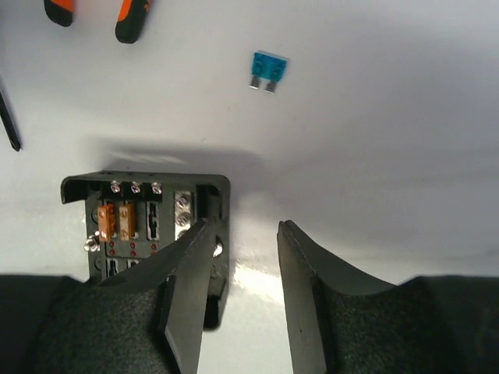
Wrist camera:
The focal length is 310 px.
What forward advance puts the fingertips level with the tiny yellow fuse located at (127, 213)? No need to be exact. About 1 centimeter along the axis.
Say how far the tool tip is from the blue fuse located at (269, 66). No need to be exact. 9 centimeters from the fingertips.
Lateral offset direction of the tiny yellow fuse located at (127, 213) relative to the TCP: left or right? The answer is left.
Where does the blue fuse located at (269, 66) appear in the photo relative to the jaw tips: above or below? In the photo, the blue fuse located at (269, 66) is above the jaw tips.
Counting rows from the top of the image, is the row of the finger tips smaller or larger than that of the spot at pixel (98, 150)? The row number is larger for the finger tips.
